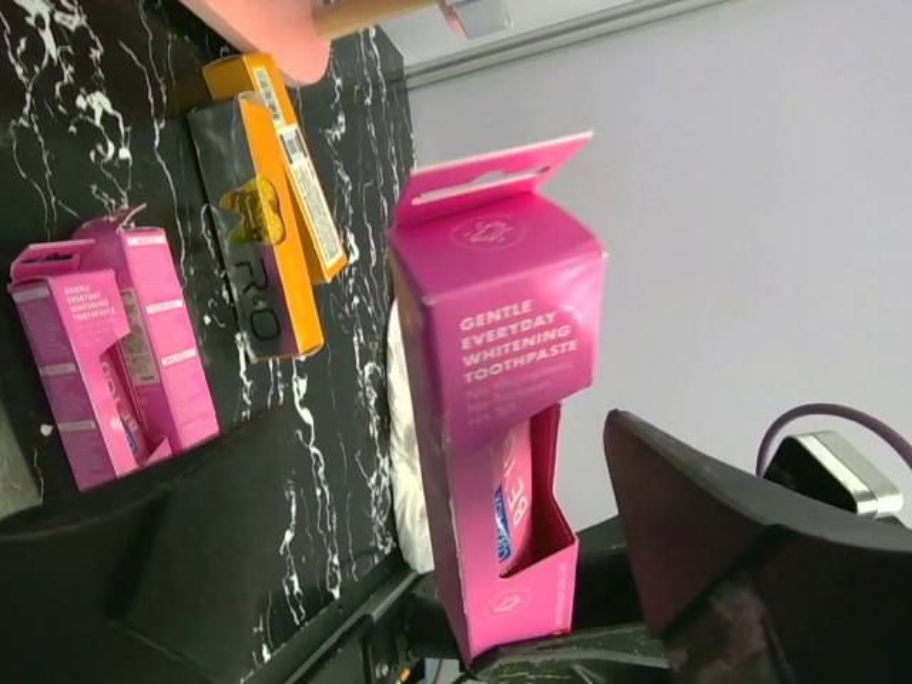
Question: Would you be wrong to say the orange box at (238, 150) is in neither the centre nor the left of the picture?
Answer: Yes.

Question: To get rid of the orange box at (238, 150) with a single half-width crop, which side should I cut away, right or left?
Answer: Left.

